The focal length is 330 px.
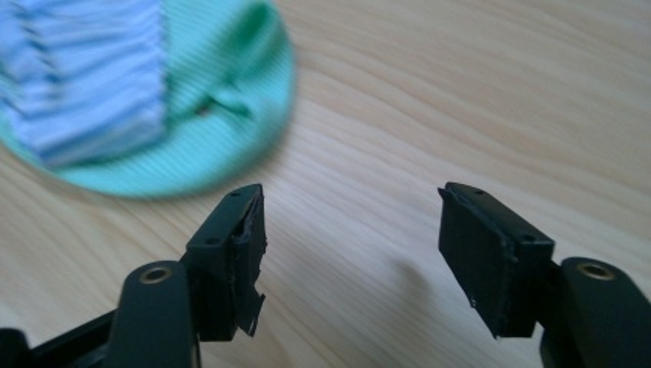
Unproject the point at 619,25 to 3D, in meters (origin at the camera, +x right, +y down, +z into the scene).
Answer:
(0.167, -0.090, 0.189)

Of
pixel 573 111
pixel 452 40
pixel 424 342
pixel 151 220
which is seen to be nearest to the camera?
pixel 424 342

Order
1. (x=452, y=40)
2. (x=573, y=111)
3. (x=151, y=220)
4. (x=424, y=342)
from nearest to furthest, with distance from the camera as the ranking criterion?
(x=424, y=342), (x=151, y=220), (x=573, y=111), (x=452, y=40)

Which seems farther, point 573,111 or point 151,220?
point 573,111

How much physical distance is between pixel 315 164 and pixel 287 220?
2.7cm

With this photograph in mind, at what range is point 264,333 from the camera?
0.107 m

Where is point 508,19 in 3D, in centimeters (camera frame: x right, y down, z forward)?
(10.8, -9.6, 19.4)

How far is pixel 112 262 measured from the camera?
11.9cm

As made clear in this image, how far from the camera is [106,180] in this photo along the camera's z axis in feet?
0.429

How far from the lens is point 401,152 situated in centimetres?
14.4

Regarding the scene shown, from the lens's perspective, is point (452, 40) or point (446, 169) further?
point (452, 40)

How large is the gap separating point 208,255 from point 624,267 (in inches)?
5.56

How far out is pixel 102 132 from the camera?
0.130 meters

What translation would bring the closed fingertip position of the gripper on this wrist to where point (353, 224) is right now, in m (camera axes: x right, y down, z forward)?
(0.002, 0.009, 0.014)

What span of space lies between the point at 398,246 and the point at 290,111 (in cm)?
7.9

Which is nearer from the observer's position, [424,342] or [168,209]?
[424,342]

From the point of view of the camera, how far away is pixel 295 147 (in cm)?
14.5

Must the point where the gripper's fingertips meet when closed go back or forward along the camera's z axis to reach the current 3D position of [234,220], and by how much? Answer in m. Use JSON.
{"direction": "back", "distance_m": 0.037}

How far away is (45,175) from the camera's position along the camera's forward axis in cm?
13.8

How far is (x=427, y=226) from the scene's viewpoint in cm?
12.7

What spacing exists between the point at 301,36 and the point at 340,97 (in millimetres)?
52

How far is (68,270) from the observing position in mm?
117

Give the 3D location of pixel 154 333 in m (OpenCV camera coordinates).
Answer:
(-0.026, 0.023, 0.050)

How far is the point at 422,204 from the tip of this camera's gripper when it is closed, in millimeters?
35

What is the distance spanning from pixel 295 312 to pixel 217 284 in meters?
0.051

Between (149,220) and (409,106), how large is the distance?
4.82 inches

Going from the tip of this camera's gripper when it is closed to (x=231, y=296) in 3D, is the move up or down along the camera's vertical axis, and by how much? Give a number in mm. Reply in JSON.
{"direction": "down", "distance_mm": 17}
